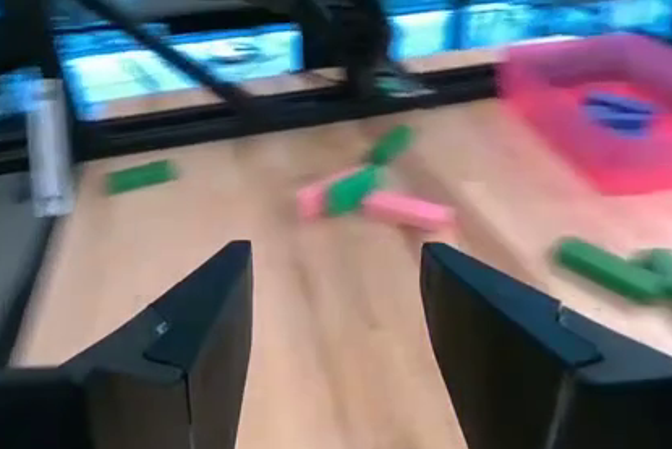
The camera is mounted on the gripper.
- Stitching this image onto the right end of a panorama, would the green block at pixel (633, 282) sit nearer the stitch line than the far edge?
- No
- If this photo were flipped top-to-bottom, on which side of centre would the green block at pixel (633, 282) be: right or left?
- Right
